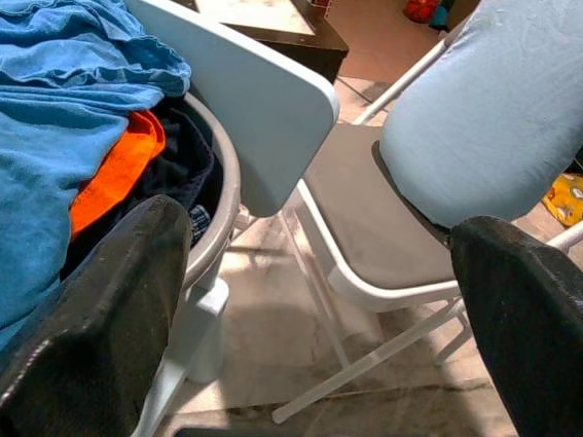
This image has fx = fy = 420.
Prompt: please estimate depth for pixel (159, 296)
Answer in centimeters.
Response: Pixel (159, 296) sits about 8.0 centimeters away.

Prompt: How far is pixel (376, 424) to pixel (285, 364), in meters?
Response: The distance is about 0.227 meters.

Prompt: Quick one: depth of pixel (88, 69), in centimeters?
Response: The camera is 31.7 centimeters from pixel (88, 69).

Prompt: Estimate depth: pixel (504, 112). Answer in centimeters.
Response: Around 64.8 centimeters.

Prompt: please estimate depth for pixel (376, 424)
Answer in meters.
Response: Around 0.885 meters.

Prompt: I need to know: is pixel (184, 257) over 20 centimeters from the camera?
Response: no

